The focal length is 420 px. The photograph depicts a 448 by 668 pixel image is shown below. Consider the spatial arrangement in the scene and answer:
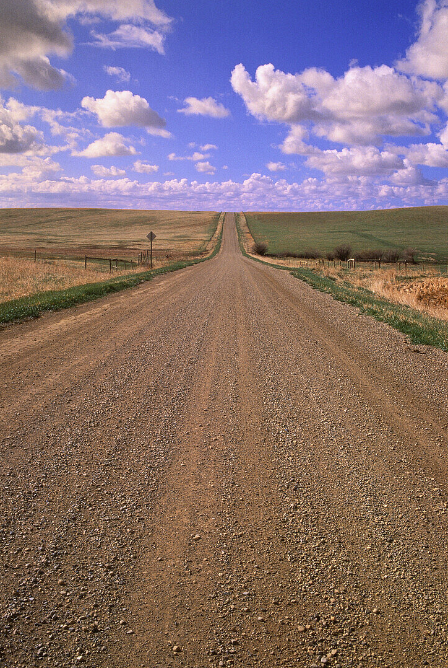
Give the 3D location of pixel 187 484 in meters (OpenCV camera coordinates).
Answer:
(-0.33, 1.34, 3.72)

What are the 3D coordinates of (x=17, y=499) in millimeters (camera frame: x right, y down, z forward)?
(-1697, 1351, 3429)

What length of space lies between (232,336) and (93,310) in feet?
15.7

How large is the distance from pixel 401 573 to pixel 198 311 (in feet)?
30.4

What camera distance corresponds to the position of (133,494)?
140 inches

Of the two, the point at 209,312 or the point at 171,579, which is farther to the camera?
the point at 209,312

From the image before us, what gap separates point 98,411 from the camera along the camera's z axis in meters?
5.10

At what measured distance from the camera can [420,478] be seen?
386cm

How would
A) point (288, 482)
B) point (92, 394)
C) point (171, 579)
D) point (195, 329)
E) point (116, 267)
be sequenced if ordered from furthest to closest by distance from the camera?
1. point (116, 267)
2. point (195, 329)
3. point (92, 394)
4. point (288, 482)
5. point (171, 579)

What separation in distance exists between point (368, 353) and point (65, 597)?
650 cm

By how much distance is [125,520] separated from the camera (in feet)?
10.6

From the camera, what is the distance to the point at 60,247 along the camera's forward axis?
2370 inches

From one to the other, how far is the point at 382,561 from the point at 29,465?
3.10 m

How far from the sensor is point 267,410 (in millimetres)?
5238

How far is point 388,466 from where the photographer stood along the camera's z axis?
403cm

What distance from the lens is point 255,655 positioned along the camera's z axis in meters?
2.27

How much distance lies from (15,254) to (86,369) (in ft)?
149

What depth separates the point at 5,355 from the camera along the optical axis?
7.32 metres

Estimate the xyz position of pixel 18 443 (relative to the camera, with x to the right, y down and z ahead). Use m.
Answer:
(-2.11, 1.13, 4.30)

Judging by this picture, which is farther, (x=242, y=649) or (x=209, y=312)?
(x=209, y=312)

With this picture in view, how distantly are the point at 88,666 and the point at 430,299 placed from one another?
52.0ft

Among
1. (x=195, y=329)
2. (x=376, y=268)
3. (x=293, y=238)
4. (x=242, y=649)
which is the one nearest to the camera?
(x=242, y=649)

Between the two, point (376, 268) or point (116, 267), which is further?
point (376, 268)
